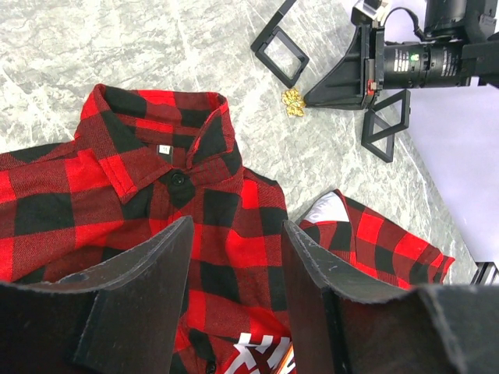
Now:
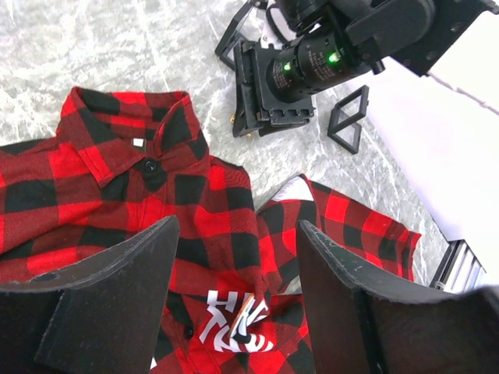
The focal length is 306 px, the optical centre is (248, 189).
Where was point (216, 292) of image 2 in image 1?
[249, 335]
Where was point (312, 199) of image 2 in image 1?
[347, 219]
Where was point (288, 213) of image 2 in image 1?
[324, 237]
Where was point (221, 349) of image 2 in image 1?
out of view
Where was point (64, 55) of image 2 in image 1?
[86, 45]
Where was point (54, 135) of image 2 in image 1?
[72, 138]
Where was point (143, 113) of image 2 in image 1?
[171, 116]
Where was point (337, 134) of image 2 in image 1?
[373, 143]
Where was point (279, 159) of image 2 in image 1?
[313, 171]
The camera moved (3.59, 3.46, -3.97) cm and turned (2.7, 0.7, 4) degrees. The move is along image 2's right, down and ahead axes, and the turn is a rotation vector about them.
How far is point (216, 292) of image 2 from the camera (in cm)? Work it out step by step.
Same point in image 1: (249, 335)
Lens distortion: small
With the camera's turn undone = (249, 335) rotated by (-2.7, -0.7, -4) degrees = (256, 353)
Parallax in y = 353 − 292 = 61 px
Pixels from centre = 353 − 189 = 164 px
Depth = (focal length × move down − pixels from centre × move ahead) ÷ parallax = (306 × 3.46 − 164 × (-3.97)) ÷ 61 = (1058.76 − (-651.08)) ÷ 61 = 1709.84 ÷ 61 = 28.0 cm
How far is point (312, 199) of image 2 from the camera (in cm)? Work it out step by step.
Same point in image 1: (347, 219)
Lens distortion: small
With the camera's turn undone = (347, 219) rotated by (-2.7, -0.7, -4) degrees = (346, 227)
Parallax in x = 346 − 312 = 34 px
Pixels from centre = 346 − 248 = 98 px
Depth = (focal length × move right − pixels from centre × move ahead) ÷ parallax = (306 × 3.59 − 98 × (-3.97)) ÷ 34 = (1098.54 − (-389.06)) ÷ 34 = 1487.6 ÷ 34 = 43.8 cm
